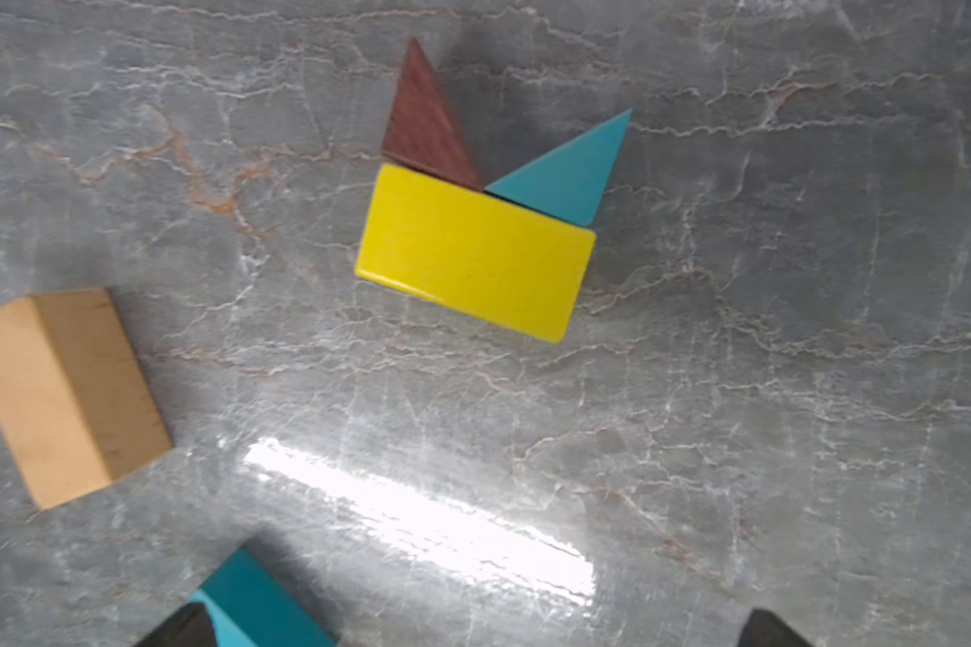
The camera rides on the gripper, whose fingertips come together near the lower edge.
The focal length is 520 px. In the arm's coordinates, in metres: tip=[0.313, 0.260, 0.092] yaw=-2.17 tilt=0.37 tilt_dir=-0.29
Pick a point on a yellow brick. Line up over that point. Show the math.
Yellow brick: at (453, 247)
Spot straight below the gripper: (500, 474)
Error right in the image ≈ -0.011 m
Error up in the image ≈ 0.070 m
Image right, in the arm's axes = (cos(yaw), sin(yaw)) = (cos(-2.17), sin(-2.17)) = (-0.564, -0.826)
Image up, in the arm's axes = (-sin(yaw), cos(yaw)) = (0.826, -0.564)
Move = error right * image right + error up * image up = -0.011 * (-0.564, -0.826) + 0.070 * (0.826, -0.564) = (0.064, -0.030) m
New position = tip + move = (0.313, 0.260) + (0.064, -0.030) = (0.377, 0.230) m
Length of the move = sqrt(0.064^2 + (-0.030)^2) = 0.071 m
Already lined up (within 0.02 m)? 0.071 >= 0.02, so no
